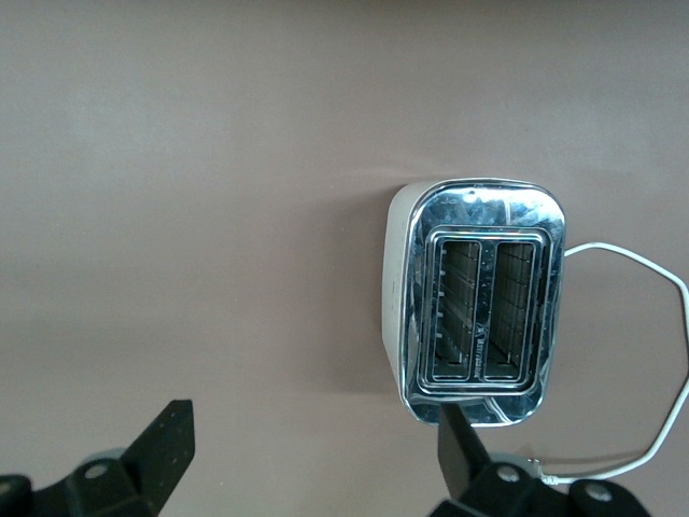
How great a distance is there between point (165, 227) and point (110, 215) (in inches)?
2.86

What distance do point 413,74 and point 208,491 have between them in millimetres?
660

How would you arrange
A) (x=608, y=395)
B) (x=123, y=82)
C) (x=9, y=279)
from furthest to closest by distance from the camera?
(x=608, y=395)
(x=9, y=279)
(x=123, y=82)

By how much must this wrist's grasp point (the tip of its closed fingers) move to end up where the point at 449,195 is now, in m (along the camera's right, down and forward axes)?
(0.103, -0.118, 0.213)

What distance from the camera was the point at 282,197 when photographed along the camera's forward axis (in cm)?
54.8

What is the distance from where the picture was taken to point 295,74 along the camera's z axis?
0.522 metres

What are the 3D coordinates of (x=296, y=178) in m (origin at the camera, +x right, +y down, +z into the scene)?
(-0.066, -0.107, 0.544)

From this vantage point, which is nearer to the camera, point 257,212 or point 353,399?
point 257,212

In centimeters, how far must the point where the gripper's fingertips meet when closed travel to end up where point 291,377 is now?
44.8

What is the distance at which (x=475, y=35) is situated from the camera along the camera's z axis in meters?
0.521

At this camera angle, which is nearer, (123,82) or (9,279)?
(123,82)

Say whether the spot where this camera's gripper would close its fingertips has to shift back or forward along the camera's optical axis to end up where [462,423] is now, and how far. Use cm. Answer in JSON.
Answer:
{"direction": "back", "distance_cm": 3.5}

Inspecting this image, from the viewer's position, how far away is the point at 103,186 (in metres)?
0.537

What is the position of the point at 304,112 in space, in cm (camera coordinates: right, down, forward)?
(-5.5, -18.8, 53.0)

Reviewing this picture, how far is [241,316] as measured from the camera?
0.575m

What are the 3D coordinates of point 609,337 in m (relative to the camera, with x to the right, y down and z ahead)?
(0.382, 0.112, 0.600)

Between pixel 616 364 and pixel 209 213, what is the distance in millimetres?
620

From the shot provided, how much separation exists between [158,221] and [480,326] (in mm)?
421

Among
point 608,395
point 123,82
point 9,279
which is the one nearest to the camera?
point 123,82

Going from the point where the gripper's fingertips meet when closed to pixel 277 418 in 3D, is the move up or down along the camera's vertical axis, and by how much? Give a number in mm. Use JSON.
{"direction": "down", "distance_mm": 170}

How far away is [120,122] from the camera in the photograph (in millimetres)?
524

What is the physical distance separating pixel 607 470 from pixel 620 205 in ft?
1.341

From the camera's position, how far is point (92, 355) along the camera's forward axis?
1.891 feet

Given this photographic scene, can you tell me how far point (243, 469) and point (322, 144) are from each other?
1.583ft

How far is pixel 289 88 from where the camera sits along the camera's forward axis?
524 millimetres

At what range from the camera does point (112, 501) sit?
9.4 centimetres
